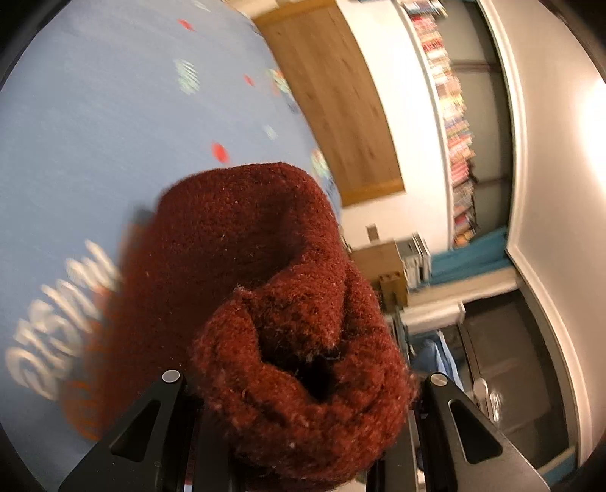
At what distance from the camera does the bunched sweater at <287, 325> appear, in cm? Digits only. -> 7.1
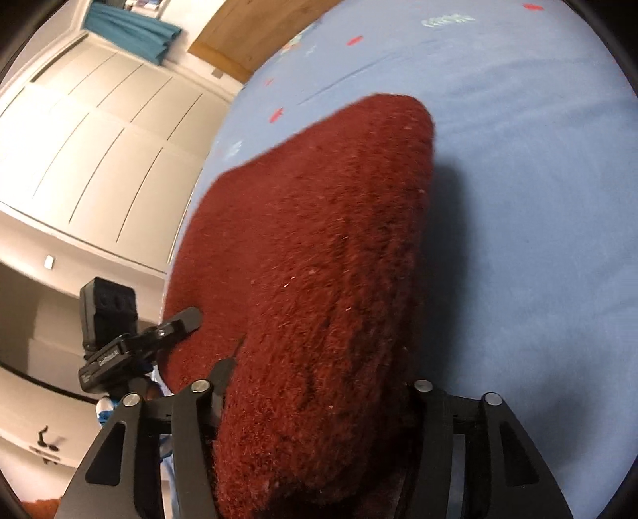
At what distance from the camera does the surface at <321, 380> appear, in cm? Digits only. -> 6.1
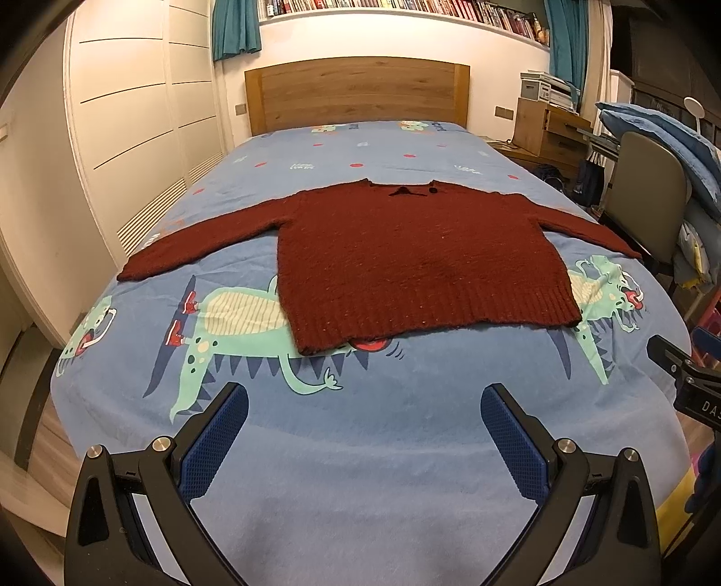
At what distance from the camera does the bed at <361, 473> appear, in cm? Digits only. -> 21.1
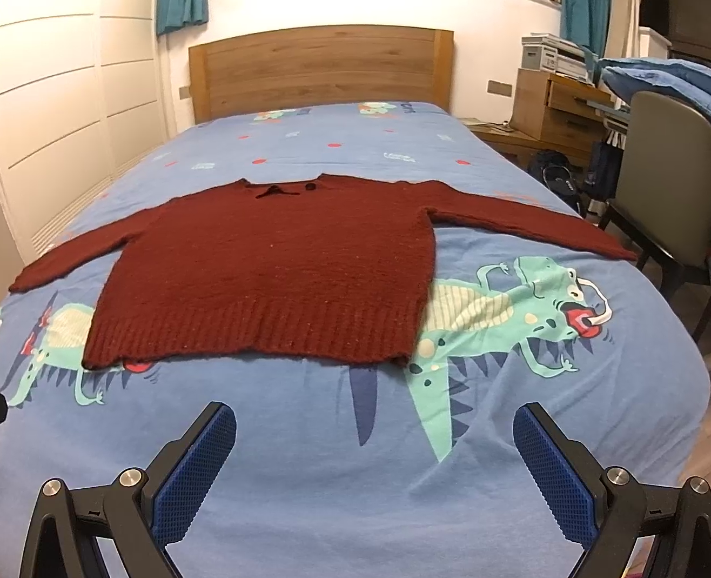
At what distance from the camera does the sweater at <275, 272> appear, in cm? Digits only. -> 41.5
